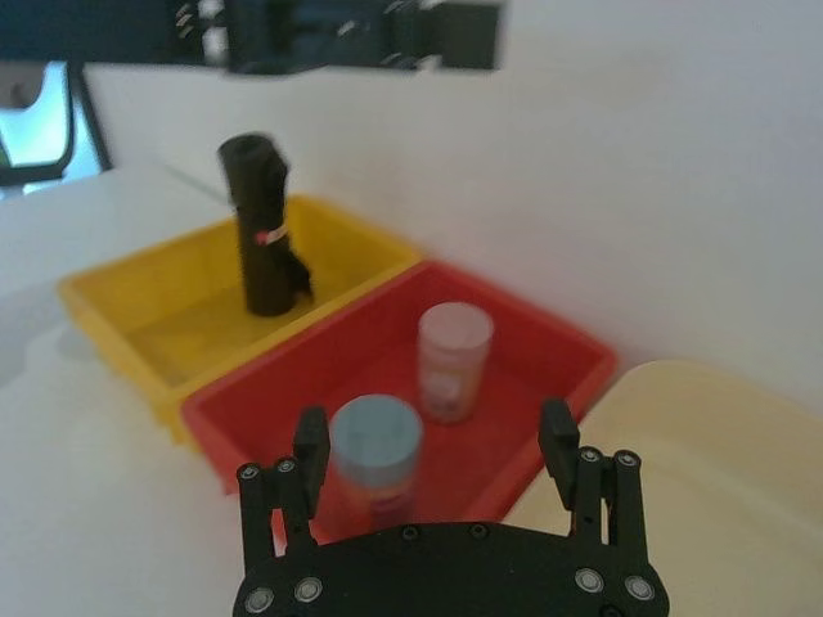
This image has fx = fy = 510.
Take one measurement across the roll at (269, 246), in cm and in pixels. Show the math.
Real span ≈ 16.1 cm
Edge pixels: (249, 134), (282, 314)
Span in the image = √((282 − 249)² + (314 − 134)²) = 183 px
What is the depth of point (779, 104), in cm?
26.1
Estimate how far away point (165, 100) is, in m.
0.64
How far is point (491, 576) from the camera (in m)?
0.10
